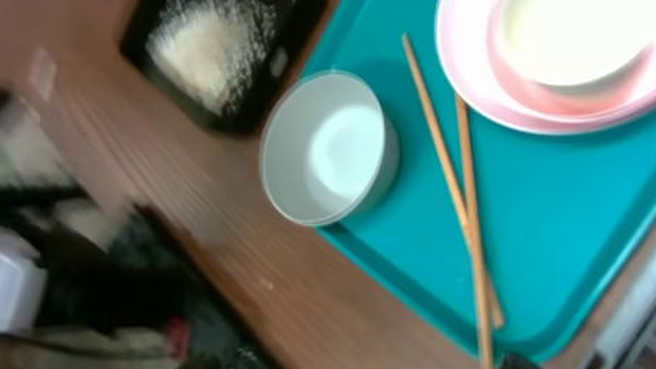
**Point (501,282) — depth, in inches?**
12.1 in

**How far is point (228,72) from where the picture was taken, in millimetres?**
522 mm

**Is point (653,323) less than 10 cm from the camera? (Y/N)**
N

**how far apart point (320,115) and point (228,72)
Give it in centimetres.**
16.7 cm

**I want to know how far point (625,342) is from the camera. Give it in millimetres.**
246 mm

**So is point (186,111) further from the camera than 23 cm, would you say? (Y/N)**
Y

